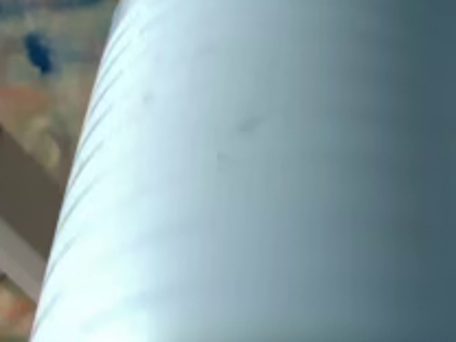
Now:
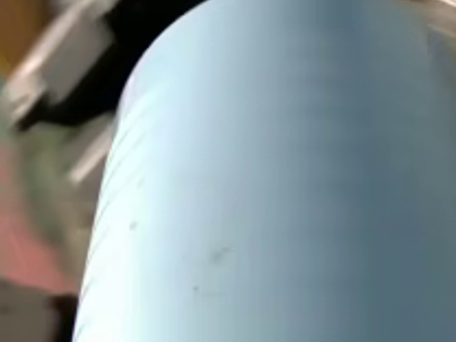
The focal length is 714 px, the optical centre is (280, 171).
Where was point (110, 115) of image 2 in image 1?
hidden
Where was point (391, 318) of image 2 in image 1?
moved
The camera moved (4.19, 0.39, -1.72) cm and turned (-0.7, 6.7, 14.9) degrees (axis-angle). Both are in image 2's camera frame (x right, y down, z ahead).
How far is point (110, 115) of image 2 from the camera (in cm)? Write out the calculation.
In image 1: hidden, so can't triangulate
Depth by eye ≈ 21.7 cm
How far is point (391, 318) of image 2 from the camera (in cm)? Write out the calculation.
In image 1: it moved, so can't triangulate
Depth by eye ≈ 7.5 cm
